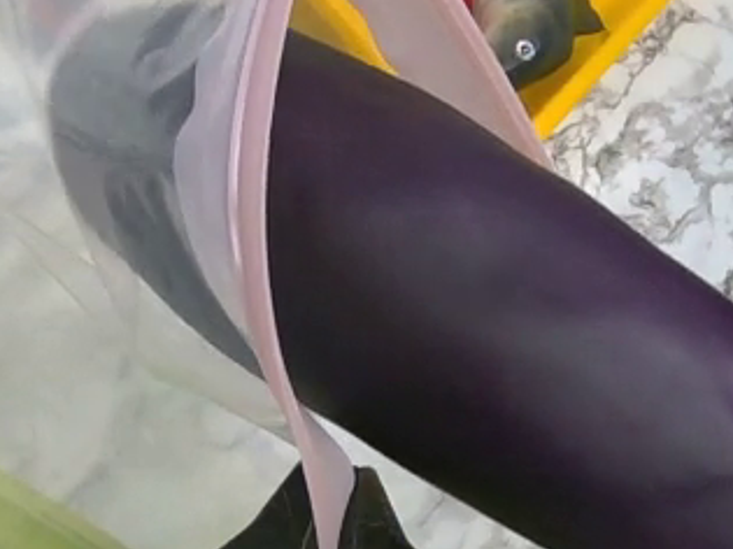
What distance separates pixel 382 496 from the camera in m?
0.123

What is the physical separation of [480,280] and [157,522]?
310 millimetres

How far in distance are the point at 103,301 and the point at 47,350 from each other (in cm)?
3.2

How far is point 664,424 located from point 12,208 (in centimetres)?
33.1

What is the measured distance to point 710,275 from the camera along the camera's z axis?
58.7 cm

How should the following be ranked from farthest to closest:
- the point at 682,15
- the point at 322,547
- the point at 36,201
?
the point at 682,15 → the point at 36,201 → the point at 322,547

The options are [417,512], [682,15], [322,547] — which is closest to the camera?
[322,547]

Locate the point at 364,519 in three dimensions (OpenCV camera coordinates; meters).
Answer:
(0.000, 0.031, 0.111)

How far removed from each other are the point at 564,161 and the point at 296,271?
0.458 meters

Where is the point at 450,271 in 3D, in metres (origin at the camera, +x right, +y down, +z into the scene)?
(0.010, 0.000, 0.107)

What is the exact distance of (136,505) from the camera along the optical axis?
0.378 m

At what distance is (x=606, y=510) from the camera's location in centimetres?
11.0

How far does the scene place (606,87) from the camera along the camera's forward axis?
57.5 cm

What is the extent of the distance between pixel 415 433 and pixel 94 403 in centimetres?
29.5

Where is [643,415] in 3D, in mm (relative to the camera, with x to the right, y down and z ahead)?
(33, 17, 106)

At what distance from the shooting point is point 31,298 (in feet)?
1.237

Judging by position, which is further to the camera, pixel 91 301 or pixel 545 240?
pixel 91 301

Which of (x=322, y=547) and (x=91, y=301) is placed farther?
(x=91, y=301)

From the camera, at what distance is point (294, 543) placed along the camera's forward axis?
0.334 ft

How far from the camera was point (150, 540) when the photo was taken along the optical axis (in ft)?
1.238

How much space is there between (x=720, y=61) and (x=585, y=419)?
596mm

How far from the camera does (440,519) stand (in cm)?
44.7

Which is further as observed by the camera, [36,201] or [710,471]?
[36,201]
